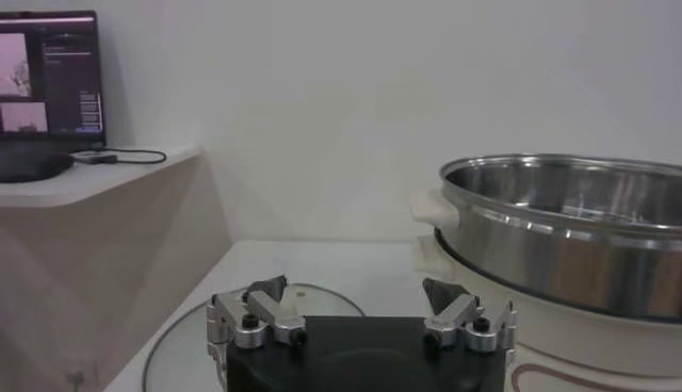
the cover @ (192, 337)–the point at (404, 311) distance (inches)	11.8
camera distance the point at (273, 52) minus the cover @ (192, 337) (inches)	8.1
nearer item, the point at (11, 156) vs the point at (632, 68)	point at (11, 156)
the point at (404, 311) distance from lens (inches)	20.5
camera-nearest of the point at (176, 203) and the point at (531, 94)	point at (531, 94)
camera-to-point at (360, 66) distance (inches)	26.2
d(the point at (360, 66), the point at (273, 52)) (inches)	6.7
